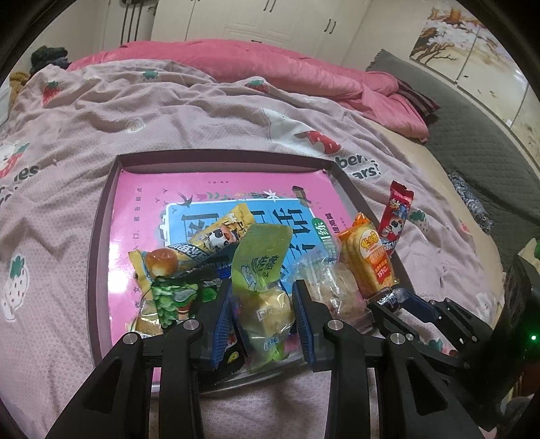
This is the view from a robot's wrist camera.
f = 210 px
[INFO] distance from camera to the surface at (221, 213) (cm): 21.0
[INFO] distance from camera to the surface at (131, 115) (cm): 24.9
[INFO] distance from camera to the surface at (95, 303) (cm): 10.4
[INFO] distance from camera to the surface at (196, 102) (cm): 31.0
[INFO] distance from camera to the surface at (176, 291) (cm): 10.0
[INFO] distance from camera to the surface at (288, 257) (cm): 20.1
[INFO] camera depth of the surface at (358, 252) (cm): 18.7
